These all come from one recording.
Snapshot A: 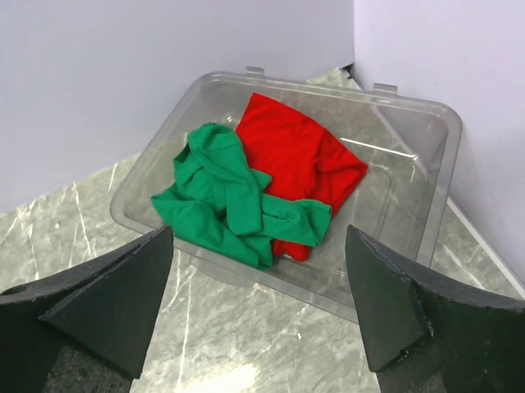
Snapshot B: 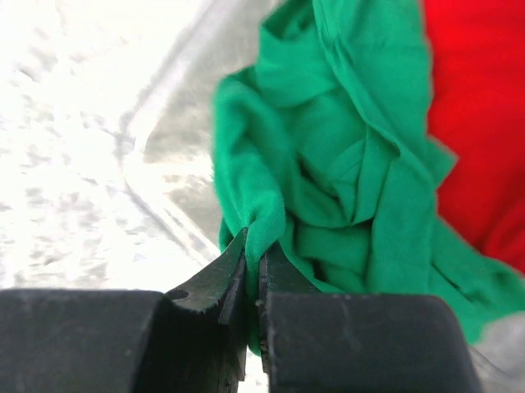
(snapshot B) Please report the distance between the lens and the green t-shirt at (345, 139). 226 millimetres.
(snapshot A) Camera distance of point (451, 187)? 490 millimetres.
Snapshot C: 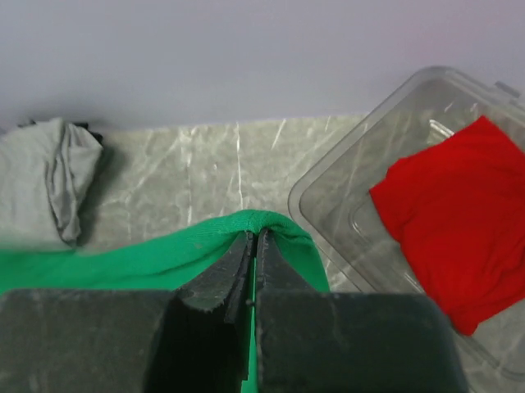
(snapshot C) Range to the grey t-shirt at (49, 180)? 579 millimetres.
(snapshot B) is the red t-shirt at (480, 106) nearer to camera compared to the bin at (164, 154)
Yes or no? Yes.
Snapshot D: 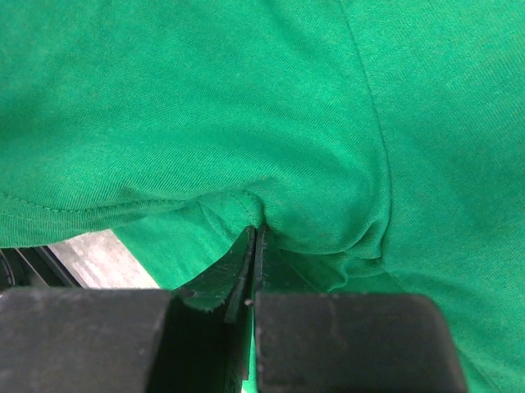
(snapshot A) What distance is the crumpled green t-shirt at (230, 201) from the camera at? 449 millimetres.
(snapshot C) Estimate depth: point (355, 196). 512 millimetres.
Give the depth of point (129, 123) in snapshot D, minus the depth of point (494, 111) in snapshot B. -92 millimetres.
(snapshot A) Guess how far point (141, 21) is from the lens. 460 millimetres.
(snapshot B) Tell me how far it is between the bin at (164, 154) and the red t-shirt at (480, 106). 257 millimetres.
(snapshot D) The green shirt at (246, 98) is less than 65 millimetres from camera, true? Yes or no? No.
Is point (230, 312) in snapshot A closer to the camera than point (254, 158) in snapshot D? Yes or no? No.
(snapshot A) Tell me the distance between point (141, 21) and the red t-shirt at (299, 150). 298 millimetres.
